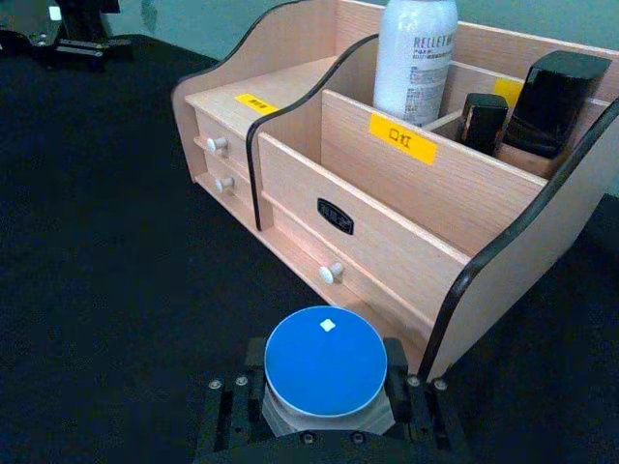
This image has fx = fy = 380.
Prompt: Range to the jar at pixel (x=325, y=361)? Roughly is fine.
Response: Roughly 6in.

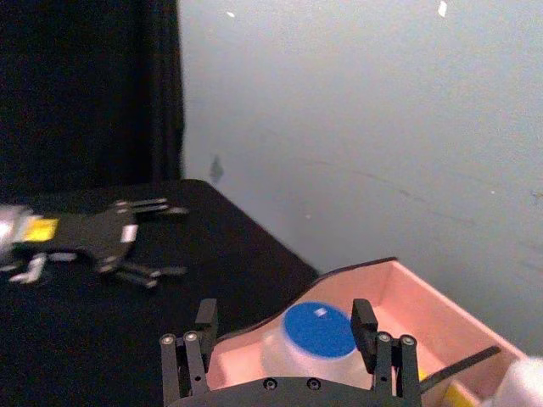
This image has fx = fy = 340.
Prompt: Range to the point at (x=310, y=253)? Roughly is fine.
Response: Roughly 22in.

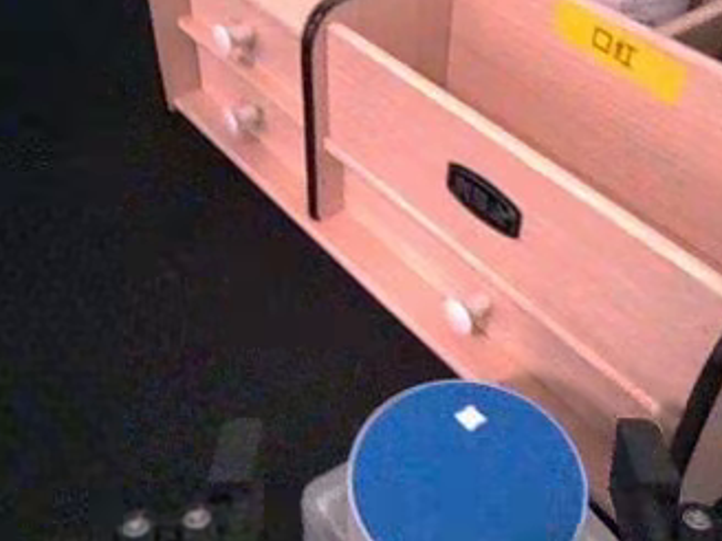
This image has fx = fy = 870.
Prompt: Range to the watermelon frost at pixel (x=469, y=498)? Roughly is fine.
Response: Roughly 8in.

